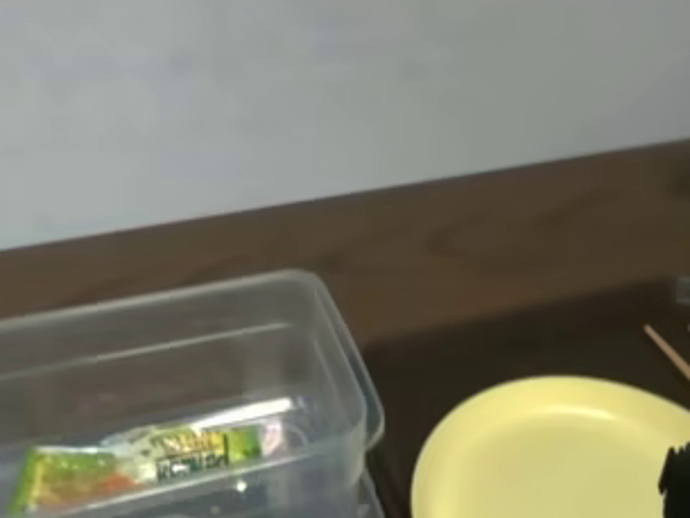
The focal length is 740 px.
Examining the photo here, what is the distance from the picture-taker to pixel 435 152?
2.241 feet

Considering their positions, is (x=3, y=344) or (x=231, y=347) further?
(x=231, y=347)

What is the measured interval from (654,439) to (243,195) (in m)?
0.384

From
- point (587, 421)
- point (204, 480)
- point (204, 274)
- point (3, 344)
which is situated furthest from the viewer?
point (204, 274)

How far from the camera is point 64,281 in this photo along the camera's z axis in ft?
1.895

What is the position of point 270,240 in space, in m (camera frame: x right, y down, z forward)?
(-0.064, -0.016, 0.622)

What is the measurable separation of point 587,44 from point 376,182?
22.9cm

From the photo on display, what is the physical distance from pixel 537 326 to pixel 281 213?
0.255 metres

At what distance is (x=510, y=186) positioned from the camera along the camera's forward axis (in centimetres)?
68.8

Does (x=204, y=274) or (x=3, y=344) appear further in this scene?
(x=204, y=274)

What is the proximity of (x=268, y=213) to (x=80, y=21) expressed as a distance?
224 mm

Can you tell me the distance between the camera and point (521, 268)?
1.903ft

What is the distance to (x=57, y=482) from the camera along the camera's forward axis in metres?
0.393

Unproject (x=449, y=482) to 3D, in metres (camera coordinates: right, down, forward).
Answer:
(0.055, 0.120, 0.402)

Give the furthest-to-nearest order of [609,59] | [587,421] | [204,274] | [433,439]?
[609,59] > [204,274] > [587,421] > [433,439]

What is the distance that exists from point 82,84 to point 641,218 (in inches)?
18.76

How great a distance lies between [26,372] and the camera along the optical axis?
1.273ft

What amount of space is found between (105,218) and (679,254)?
47.5 centimetres

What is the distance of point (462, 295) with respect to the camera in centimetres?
55.3

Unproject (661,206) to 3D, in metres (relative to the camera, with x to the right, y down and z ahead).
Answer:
(0.277, -0.046, 0.651)

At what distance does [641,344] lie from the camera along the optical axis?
499mm

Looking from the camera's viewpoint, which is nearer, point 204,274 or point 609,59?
point 204,274

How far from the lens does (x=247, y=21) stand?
572 mm
